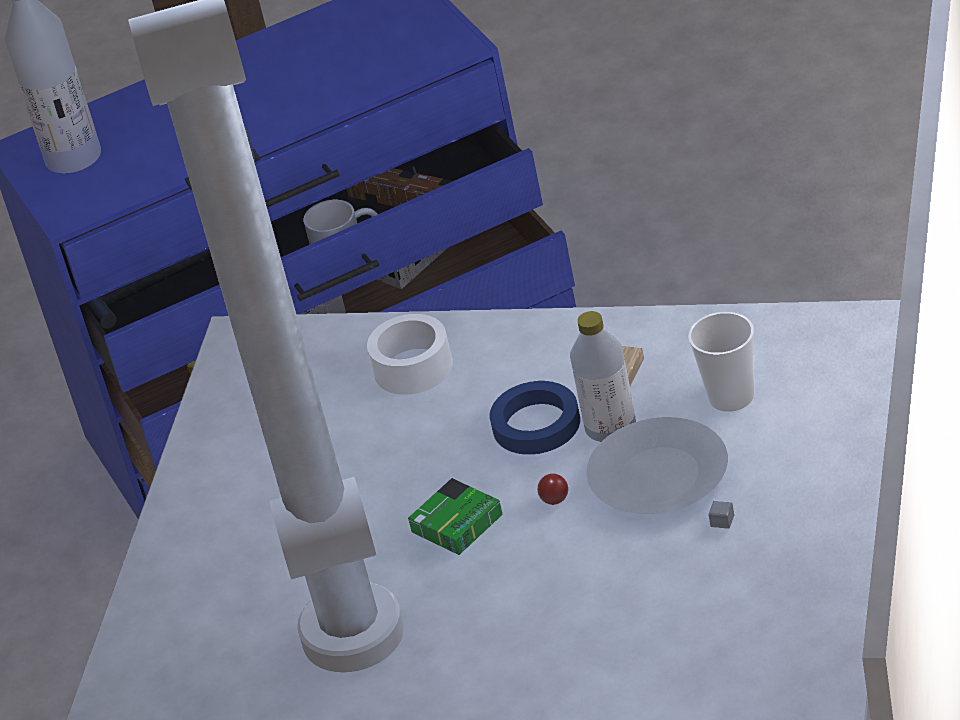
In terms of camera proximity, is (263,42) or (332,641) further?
(263,42)

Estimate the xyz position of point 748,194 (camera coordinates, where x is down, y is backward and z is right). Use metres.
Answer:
(-0.286, -5.307, 0.463)

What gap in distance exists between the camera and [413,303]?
15.315 ft

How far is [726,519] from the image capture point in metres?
3.604

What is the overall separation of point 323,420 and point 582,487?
44.3cm

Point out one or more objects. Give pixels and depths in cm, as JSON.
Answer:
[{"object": "plate", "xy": [657, 465], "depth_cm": 371.4}]

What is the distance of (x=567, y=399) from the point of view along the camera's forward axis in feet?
12.485

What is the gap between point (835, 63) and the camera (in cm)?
555.6

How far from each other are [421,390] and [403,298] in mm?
955

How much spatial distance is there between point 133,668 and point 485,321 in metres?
0.696

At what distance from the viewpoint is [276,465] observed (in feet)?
11.173

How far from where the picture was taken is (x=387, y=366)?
3.881m

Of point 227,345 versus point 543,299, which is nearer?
point 227,345

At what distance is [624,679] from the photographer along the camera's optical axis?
345.8 centimetres

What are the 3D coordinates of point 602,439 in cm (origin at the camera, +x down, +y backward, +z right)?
(9.7, -376.7, 15.0)

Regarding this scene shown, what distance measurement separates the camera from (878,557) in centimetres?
272.4

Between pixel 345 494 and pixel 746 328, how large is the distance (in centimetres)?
59.4

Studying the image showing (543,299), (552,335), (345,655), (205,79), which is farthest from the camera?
(543,299)
